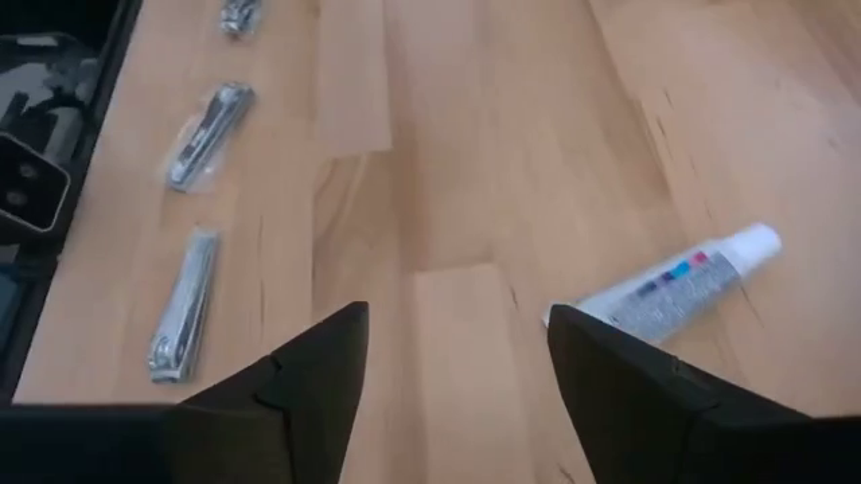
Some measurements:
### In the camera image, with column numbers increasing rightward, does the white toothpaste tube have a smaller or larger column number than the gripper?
Larger

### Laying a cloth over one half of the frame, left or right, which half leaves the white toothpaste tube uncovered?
Left

